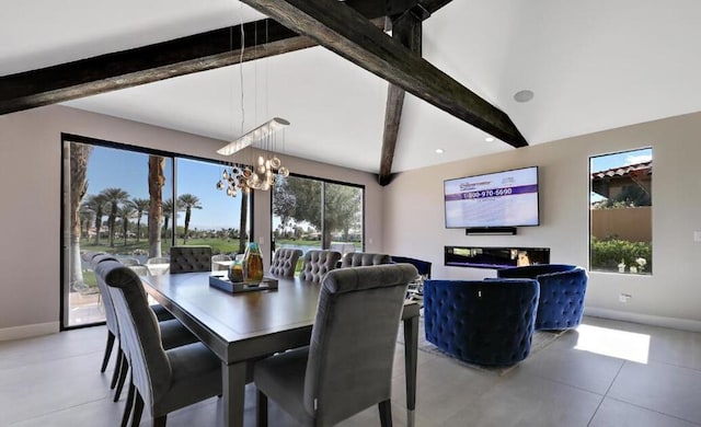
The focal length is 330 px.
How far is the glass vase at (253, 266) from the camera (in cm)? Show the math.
Edge pixels: (253, 241), (253, 284)
True size ≈ 34.2 cm
Size in the image = 284 - 241 = 43 px
Distance = focal length · true size / size in the image = 330 · 34.2 / 43 = 262.5 cm
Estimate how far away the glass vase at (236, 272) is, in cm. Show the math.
Edge pixels: (235, 260), (235, 282)
True size ≈ 18.6 cm
Size in the image = 282 - 260 = 22 px
Distance = focal length · true size / size in the image = 330 · 18.6 / 22 = 279.0 cm
